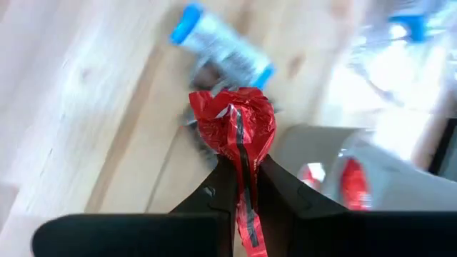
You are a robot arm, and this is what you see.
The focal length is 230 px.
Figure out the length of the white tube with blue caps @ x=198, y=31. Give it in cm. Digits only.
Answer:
9.0
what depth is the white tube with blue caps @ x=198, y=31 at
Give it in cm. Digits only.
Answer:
18.1
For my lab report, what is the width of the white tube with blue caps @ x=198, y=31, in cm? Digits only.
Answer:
3.2
